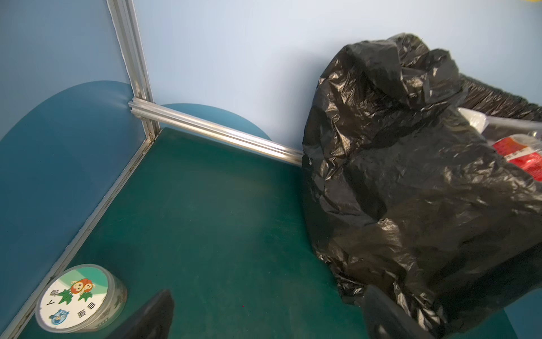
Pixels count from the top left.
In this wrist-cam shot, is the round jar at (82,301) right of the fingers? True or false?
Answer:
false
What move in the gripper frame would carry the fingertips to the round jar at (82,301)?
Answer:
26.4 centimeters left / 17.4 centimeters down / 11.2 centimeters forward
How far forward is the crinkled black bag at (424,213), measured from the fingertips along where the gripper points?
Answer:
around 14.0 centimeters
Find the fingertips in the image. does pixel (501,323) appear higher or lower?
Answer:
lower
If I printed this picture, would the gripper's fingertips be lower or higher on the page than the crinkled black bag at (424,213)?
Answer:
lower
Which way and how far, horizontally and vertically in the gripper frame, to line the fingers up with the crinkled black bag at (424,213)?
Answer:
20.7 centimeters right / 5.5 centimeters down
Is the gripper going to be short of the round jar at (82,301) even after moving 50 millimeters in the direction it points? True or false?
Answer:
true
